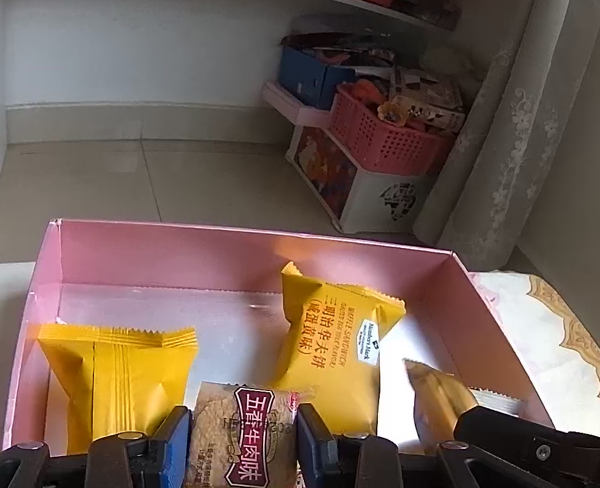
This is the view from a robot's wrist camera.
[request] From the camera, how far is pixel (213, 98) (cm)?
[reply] 108.2
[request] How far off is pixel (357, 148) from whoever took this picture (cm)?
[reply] 89.0
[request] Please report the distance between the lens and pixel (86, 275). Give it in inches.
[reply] 9.1
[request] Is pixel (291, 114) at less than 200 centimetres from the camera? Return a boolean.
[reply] True
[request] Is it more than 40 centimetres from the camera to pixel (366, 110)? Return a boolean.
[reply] True
